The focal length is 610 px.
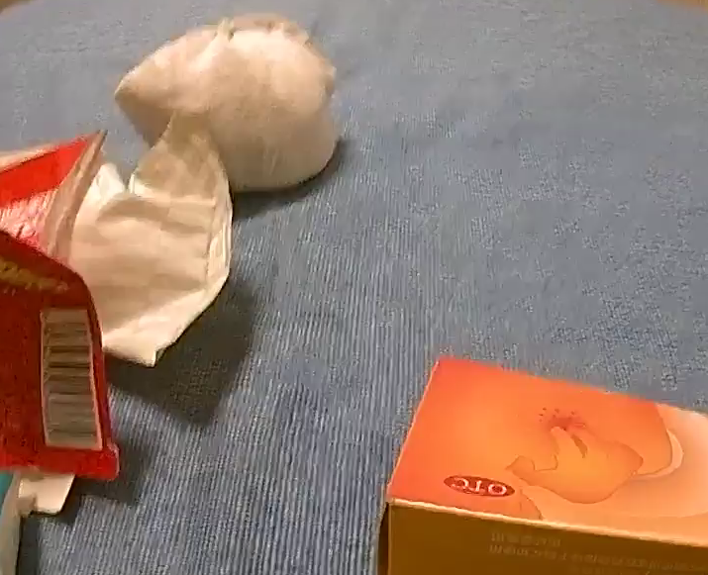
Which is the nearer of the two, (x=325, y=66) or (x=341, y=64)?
(x=325, y=66)

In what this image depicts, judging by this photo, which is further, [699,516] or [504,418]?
[504,418]

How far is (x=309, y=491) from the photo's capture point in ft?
0.40

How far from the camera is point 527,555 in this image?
0.08m

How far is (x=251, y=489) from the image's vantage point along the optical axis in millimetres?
121

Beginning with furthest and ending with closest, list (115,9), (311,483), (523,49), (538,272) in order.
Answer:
(115,9) > (523,49) > (538,272) > (311,483)

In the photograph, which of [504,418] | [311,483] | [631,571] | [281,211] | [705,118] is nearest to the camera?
[631,571]

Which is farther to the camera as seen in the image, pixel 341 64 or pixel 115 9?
pixel 115 9

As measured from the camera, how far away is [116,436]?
0.13 m

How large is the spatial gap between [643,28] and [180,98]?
1.060 feet

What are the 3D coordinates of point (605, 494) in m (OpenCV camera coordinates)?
(0.038, 0.030, 0.081)

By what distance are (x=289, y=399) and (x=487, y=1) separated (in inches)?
12.82

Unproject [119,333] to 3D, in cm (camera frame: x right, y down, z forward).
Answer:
(-5.4, 0.9, 13.4)

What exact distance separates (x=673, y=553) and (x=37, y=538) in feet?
0.41

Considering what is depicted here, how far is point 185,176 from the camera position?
0.15 meters

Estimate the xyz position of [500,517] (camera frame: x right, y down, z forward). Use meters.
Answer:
(0.020, 0.030, 0.076)

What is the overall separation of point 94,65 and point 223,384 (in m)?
0.26

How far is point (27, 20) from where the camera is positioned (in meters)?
0.42

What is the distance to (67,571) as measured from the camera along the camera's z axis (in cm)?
10.7

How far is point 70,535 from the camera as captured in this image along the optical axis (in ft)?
0.37

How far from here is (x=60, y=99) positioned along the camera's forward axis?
279 millimetres

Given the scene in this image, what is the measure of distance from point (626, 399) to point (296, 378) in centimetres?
7.5

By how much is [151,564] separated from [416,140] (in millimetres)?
171
